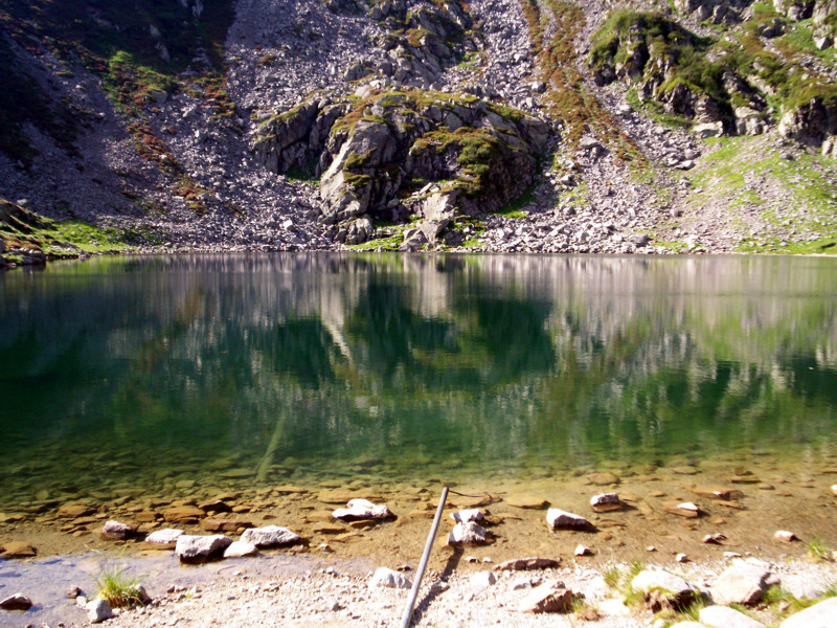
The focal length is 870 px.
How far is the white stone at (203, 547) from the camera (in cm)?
578.4
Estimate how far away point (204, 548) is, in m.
5.715
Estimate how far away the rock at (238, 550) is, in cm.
583.6
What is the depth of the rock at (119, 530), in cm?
628.2
